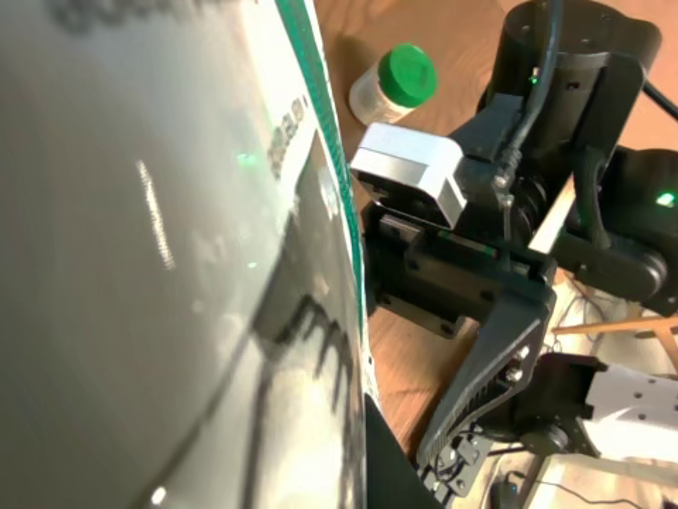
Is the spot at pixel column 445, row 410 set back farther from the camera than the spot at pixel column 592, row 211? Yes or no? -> No
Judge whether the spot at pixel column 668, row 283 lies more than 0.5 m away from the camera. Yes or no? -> No
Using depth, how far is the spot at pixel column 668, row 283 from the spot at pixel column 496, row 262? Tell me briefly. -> Approximately 0.108 m.
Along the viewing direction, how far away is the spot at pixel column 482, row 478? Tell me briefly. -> Estimated at 0.538 m.
